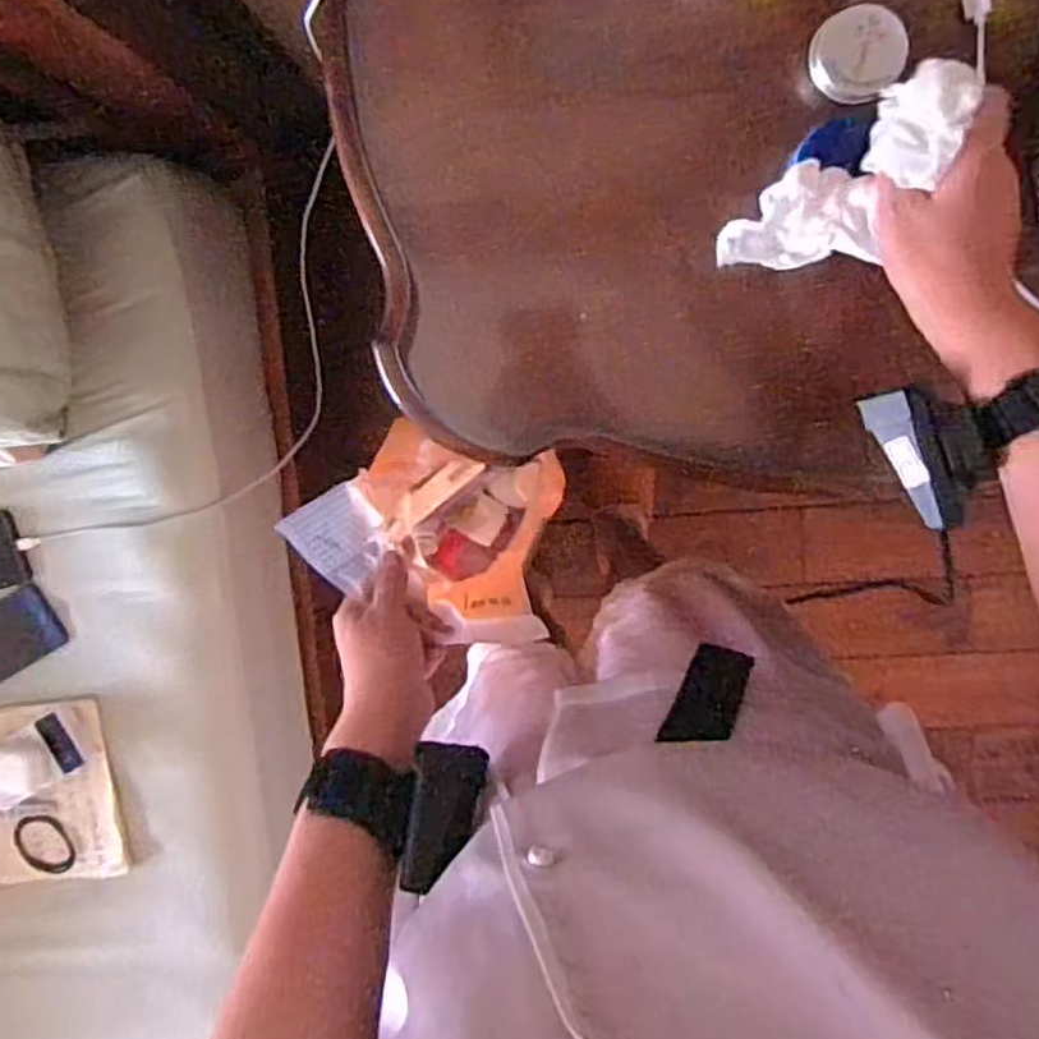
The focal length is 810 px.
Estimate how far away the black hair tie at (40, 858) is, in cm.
82.2
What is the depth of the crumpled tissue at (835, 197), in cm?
44.7
